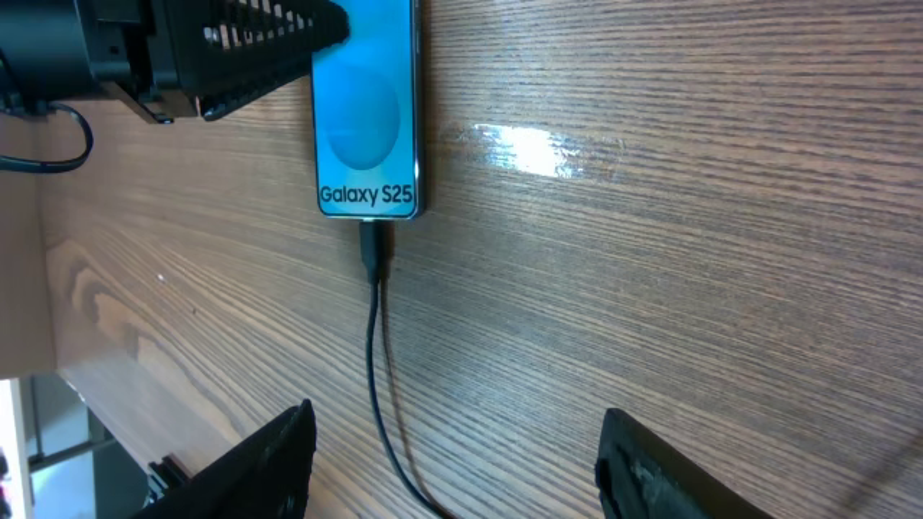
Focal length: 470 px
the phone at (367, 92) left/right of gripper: left
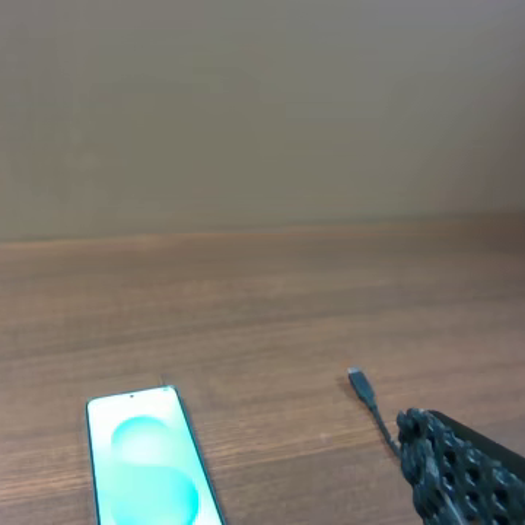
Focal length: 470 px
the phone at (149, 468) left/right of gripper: left
